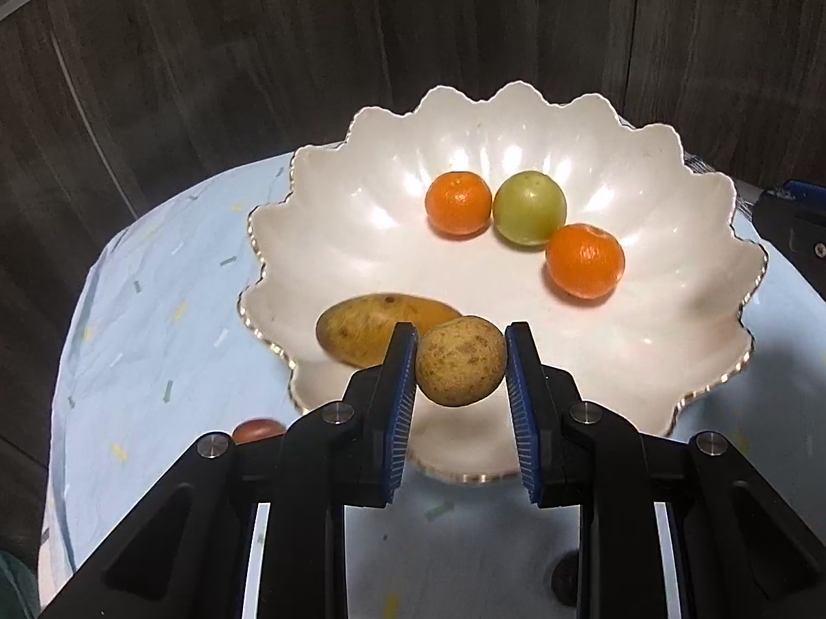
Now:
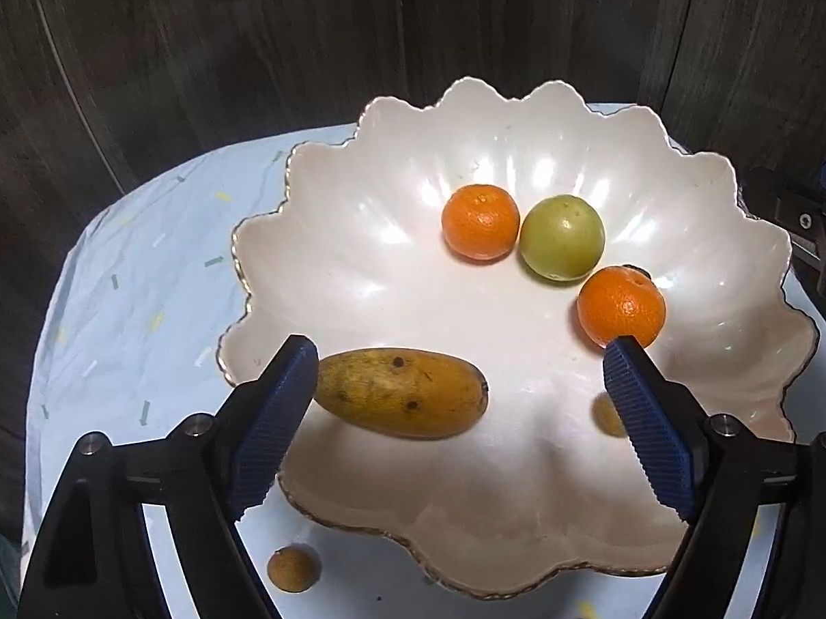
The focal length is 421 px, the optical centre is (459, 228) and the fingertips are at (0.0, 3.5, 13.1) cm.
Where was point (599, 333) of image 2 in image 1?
[564, 278]
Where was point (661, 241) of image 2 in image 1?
[621, 205]
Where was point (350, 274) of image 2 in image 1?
[350, 255]
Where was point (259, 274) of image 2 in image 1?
[273, 250]
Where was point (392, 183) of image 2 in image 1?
[381, 178]
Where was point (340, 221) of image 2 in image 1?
[339, 212]
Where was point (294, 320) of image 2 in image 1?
[305, 290]
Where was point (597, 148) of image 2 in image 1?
[558, 134]
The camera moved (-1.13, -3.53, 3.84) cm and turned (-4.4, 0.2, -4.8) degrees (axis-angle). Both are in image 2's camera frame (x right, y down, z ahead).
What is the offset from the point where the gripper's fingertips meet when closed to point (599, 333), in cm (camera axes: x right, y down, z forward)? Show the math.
Match in image 1: (564, 278)
Lens distortion: small
With the camera's turn undone = (564, 278) rotated by (4.4, -0.2, 4.8) degrees = (559, 254)
Shift in y = 254 − 333 = -79 px
Pixels from centre = 254 − 228 = 26 px
Depth = (focal length × move down − pixels from centre × move ahead) / shift = (421 × (-3.53) − 26 × 3.84) / (-79) = (-1486.13 − 99.84) / (-79) = -1585.97 / (-79) = 20.1 cm
Right of the camera ≈ 7.1 cm
Down from the camera ≈ 5.3 cm
From the fingertips = (right, down, depth) − fingertips = (7.1, 5.3, 20.1) − (0.0, 3.5, 13.1) = (7.1, 1.8, 7.0) cm
Between the fingers? no
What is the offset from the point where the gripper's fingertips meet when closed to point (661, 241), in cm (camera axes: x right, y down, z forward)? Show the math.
Match in image 1: (621, 205)
Lens distortion: noticeable, but triangulation still works here
With the camera's turn undone = (621, 205) rotated by (4.4, -0.2, 4.8) degrees = (623, 186)
Shift in y = 186 − 241 = -55 px
Pixels from centre = 186 − 228 = -42 px
Depth = (focal length × move down − pixels from centre × move ahead) / shift = (421 × (-3.53) − (-42) × 3.84) / (-55) = (-1486.13 − (-161.28)) / (-55) = -1324.85 / (-55) = 24.1 cm
Right of the camera ≈ 12.5 cm
Down from the camera ≈ 0.8 cm
From the fingertips = (right, down, depth) − fingertips = (12.5, 0.8, 24.1) − (0.0, 3.5, 13.1) = (12.5, -2.7, 11.0) cm
Between the fingers? no
